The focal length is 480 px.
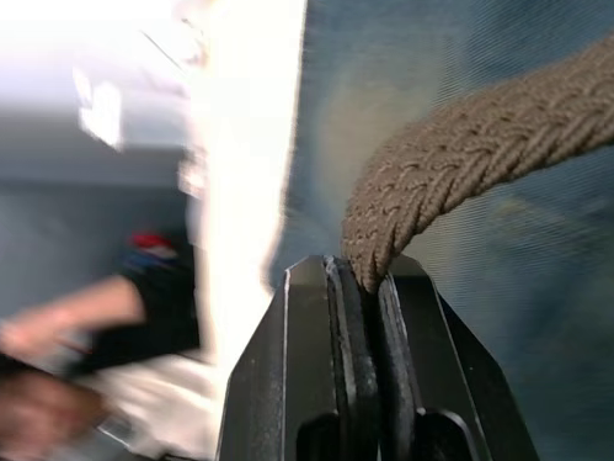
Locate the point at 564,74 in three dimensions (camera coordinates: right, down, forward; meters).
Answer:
(0.039, -0.024, 0.072)

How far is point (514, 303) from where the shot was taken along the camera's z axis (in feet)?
0.549

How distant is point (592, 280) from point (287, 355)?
0.378 feet

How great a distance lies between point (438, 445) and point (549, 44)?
0.150 meters

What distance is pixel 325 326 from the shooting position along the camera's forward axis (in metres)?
0.066

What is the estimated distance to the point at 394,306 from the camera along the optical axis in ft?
0.229

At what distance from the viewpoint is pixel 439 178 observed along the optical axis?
2.78 inches

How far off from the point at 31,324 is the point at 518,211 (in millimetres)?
1005

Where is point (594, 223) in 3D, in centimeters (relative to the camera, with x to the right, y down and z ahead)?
(8.5, -0.2, 13.8)

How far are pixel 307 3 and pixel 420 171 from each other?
33.9 centimetres

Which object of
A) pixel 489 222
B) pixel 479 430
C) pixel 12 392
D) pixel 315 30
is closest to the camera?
pixel 479 430

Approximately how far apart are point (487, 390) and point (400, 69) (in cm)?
22.3

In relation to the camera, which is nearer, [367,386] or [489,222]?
[367,386]

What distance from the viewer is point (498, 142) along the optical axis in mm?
67

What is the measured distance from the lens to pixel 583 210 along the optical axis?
0.141 meters

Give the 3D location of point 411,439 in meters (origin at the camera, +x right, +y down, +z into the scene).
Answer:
(0.013, 0.025, 0.057)

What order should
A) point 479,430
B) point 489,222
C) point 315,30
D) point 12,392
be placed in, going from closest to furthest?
point 479,430
point 489,222
point 315,30
point 12,392

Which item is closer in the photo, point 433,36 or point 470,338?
point 470,338

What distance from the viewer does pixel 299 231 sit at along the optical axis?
0.388 metres

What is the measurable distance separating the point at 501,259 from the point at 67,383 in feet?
3.084

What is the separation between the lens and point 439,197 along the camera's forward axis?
7.0 centimetres

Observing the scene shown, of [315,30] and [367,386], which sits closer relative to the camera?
[367,386]

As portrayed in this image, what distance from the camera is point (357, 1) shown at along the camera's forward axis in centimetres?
30.0
